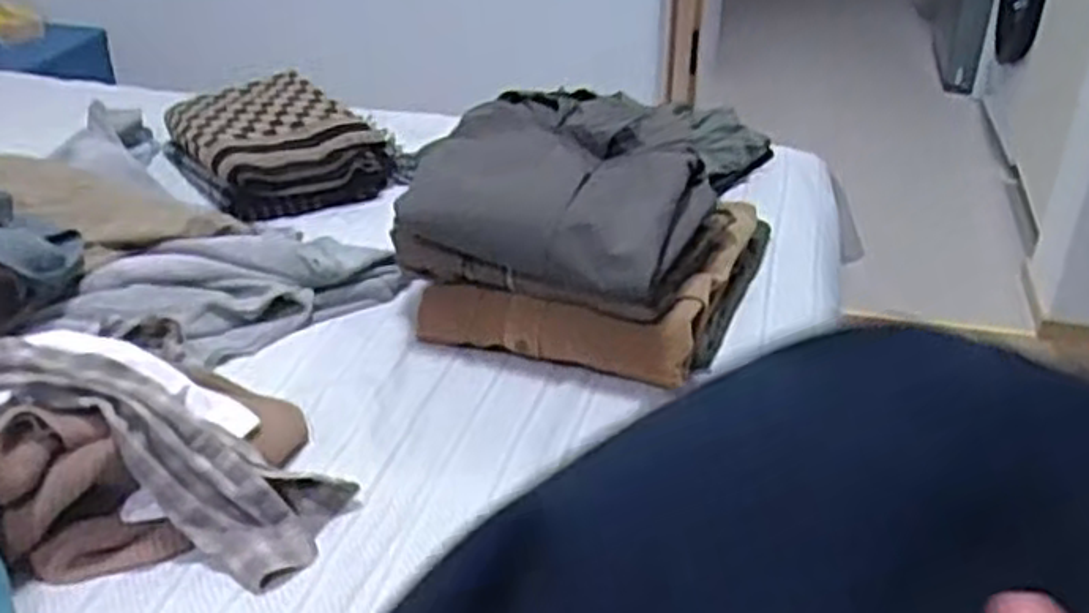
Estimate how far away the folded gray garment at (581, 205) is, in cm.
111.0
